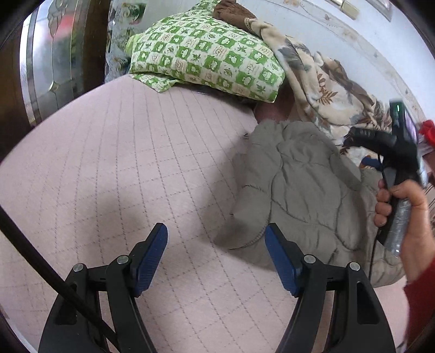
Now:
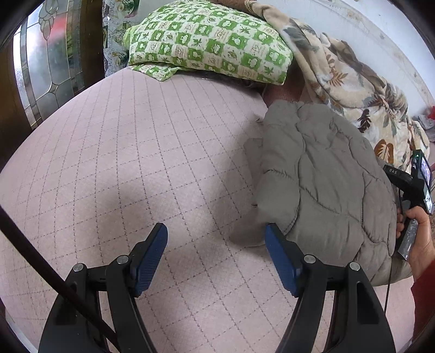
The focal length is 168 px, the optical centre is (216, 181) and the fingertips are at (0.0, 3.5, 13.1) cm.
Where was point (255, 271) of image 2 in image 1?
[238, 271]
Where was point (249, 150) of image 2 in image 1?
[236, 164]
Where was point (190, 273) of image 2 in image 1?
[180, 270]
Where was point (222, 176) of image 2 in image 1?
[211, 186]
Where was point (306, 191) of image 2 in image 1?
[277, 204]
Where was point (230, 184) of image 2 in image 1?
[218, 194]
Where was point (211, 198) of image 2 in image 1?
[201, 205]
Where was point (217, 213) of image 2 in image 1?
[206, 219]
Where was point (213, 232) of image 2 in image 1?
[201, 235]
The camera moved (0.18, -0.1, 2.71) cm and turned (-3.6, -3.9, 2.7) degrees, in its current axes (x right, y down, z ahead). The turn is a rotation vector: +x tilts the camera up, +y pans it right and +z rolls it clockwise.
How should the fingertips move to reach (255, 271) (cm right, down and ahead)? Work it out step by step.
In image 1: (238, 271)
Lens distortion: large, but it mostly cancels out here
With the camera's turn undone = (238, 271) rotated by (3.6, 3.9, -2.7) degrees = (253, 257)
Disparity in y = 257 − 271 = -14 px
Pixels from centre = 257 − 181 = 76 px
Depth = (focal length × move down − pixels from centre × move ahead) / disparity = (168 × (-0.1) − 76 × 2.71) / (-14) = (-16.8 − 205.96) / (-14) = -222.76 / (-14) = 15.9 cm
Right of the camera ≈ 4.2 cm
Down from the camera ≈ 9.7 cm
Offset = (right, down, depth) − fingertips = (4.2, 9.7, 15.9) − (0.0, 3.5, 13.1) = (4.2, 6.2, 2.8) cm
Would closing now pinch that exact spot? no
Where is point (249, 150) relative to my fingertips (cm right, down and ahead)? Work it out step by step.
In image 1: (236, 164)
Lens distortion: small
With the camera's turn undone = (236, 164) rotated by (3.6, 3.9, -2.7) degrees = (247, 152)
Disparity in x = 247 − 249 = -2 px, too small to triangulate
Depth by eye ≈ 27.7 cm
Right of the camera = (x − centre x) × depth / focal length = (249 − 216) × 27.7 / 168 = 5.4 cm
Down from the camera = (y − centre y) × depth / focal length = (150 − 181) × 27.7 / 168 = -5.1 cm
Offset = (right, down, depth) − fingertips = (5.4, -5.1, 27.7) − (0.0, 3.5, 13.1) = (5.4, -8.6, 14.6) cm
Would closing now pinch that exact spot? no
